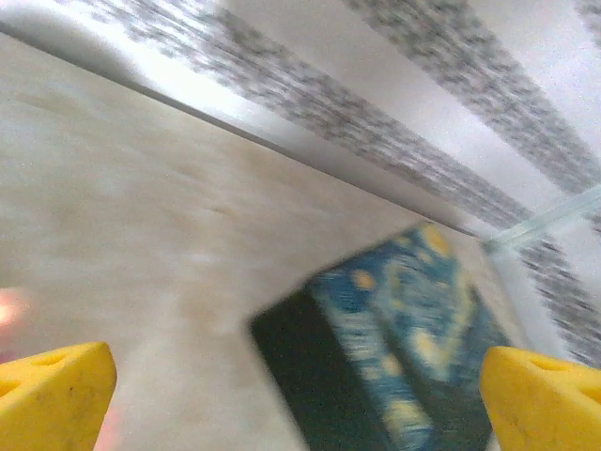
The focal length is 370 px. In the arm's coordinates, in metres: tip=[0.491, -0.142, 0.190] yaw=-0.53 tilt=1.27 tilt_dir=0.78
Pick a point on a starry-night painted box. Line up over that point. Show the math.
Starry-night painted box: at (405, 338)
Where the gripper would land: below the picture
Error right in the picture ≈ 0.173 m
Error up in the picture ≈ 0.086 m
Picture right, in the arm's axes = (cos(yaw), sin(yaw)) = (cos(-0.53), sin(-0.53)) = (0.863, -0.506)
Picture up, in the arm's axes = (-sin(yaw), cos(yaw)) = (0.506, 0.863)
Move = error right * picture right + error up * picture up = 0.173 * (0.863, -0.506) + 0.086 * (0.506, 0.863) = (0.193, -0.013) m
New position = tip + move = (0.491, -0.142) + (0.193, -0.013) = (0.684, -0.155) m
Length of the move = sqrt(0.193^2 + (-0.013)^2) = 0.193 m
Already lined up (within 0.02 m)? 0.193 >= 0.02, so no
